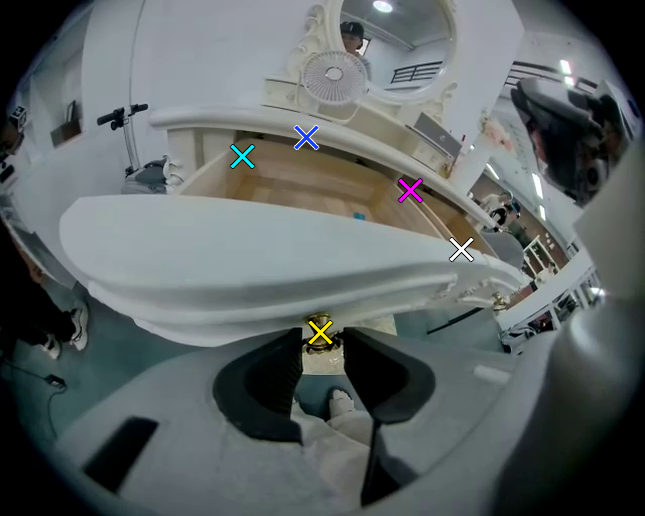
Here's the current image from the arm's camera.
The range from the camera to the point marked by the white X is 0.116 m.
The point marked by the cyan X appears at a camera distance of 0.232 m.
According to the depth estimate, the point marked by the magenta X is 0.294 m from the camera.
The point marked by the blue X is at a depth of 0.189 m.
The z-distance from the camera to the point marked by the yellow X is 0.096 m.
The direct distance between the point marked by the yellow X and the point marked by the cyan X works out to 0.307 m.
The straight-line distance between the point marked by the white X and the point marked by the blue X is 0.238 m.
